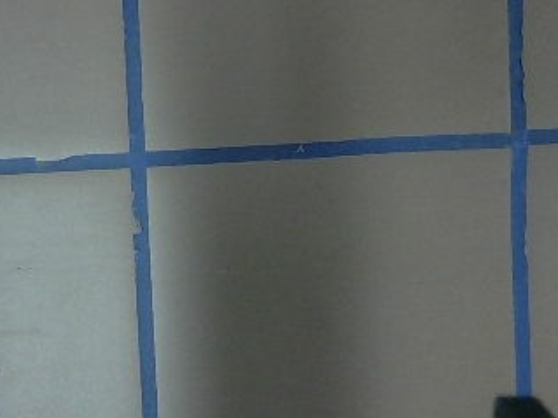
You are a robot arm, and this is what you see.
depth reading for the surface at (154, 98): 498 millimeters
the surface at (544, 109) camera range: 536 millimeters
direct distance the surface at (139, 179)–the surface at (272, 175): 84 millimeters
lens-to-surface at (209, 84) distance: 502 millimeters
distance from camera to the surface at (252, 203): 517 millimeters
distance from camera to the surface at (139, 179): 504 millimeters
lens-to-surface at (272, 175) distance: 516 millimeters
